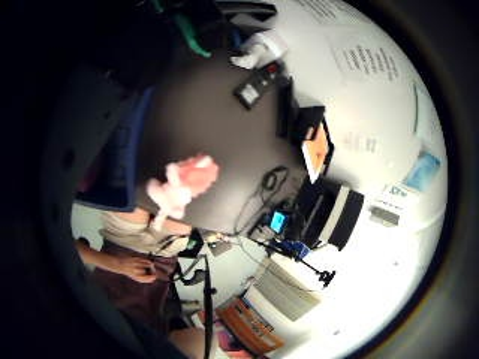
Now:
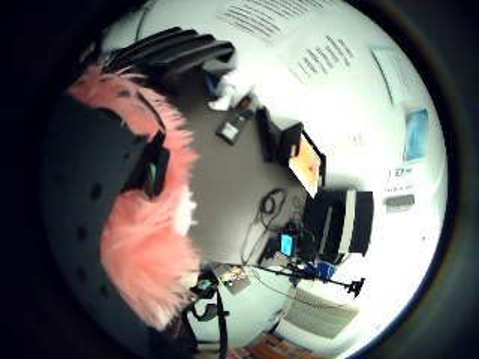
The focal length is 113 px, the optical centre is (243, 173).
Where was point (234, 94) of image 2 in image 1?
[263, 55]
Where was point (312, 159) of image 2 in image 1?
[322, 146]
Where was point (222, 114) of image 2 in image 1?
[244, 72]
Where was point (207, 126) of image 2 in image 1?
[225, 82]
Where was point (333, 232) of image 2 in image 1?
[317, 218]
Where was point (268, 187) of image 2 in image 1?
[274, 163]
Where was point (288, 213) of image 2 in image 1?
[285, 192]
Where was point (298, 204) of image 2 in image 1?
[296, 185]
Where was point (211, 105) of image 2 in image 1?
[234, 60]
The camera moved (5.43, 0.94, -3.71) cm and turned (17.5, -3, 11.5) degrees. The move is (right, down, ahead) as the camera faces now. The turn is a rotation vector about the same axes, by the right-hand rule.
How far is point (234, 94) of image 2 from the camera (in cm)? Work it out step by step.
Match in image 1: (263, 55)
Lens distortion: too large to triangulate
Depth ~ 41.4 cm
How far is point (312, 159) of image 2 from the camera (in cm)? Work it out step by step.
Match in image 1: (322, 146)
Lens distortion: too large to triangulate
Depth ~ 63.5 cm
